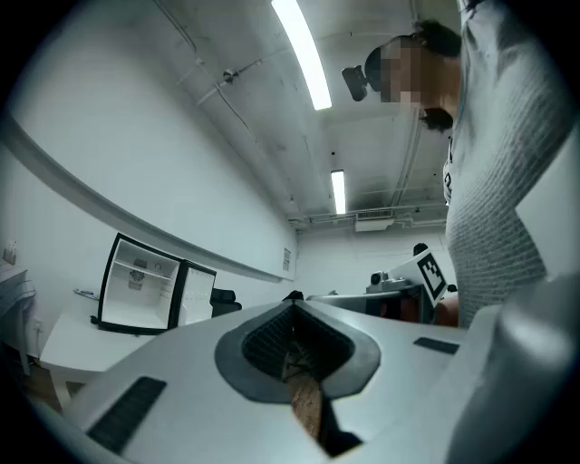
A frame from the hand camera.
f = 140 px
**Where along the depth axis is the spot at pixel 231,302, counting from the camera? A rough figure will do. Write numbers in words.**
One hundred sixty-three centimetres.

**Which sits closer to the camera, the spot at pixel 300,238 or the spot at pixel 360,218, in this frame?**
The spot at pixel 360,218.

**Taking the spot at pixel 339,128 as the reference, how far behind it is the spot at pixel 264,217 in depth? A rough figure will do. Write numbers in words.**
Ninety-six centimetres.

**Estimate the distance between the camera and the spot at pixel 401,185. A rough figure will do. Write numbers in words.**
Two hundred fifty centimetres.

